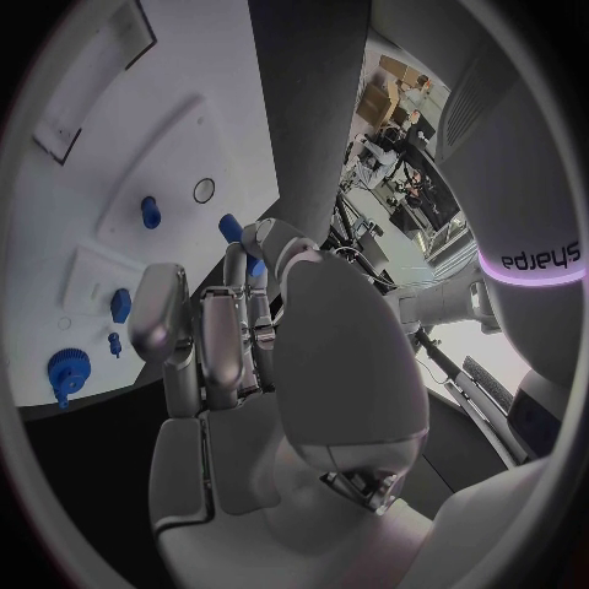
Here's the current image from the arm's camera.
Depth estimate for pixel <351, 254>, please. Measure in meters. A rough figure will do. 0.75
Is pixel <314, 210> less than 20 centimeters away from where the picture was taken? no
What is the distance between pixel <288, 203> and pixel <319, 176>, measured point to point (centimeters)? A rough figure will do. 8
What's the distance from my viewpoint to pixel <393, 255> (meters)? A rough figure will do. 3.06
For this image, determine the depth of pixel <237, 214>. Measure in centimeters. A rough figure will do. 19
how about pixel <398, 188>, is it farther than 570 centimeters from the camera no
